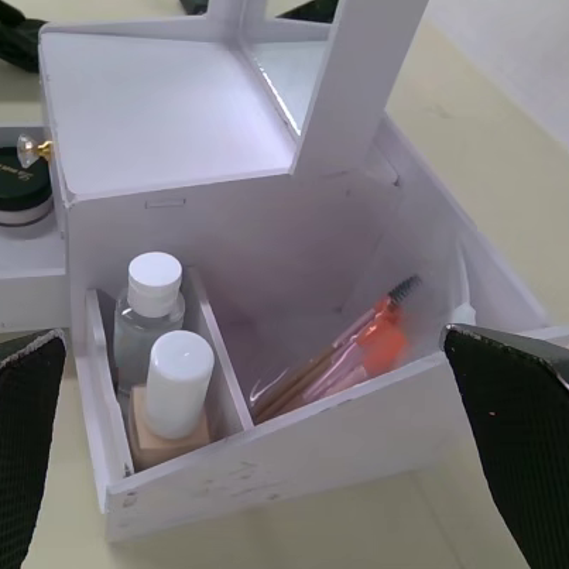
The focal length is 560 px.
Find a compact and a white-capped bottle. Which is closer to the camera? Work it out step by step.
Compact: at (13, 194), depth ≈ 37.1 cm
White-capped bottle: at (151, 305), depth ≈ 26.2 cm
Comparison: 26.2 < 37.1
Answer: white-capped bottle
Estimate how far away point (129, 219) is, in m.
0.287
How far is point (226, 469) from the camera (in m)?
0.247
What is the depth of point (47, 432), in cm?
9.1
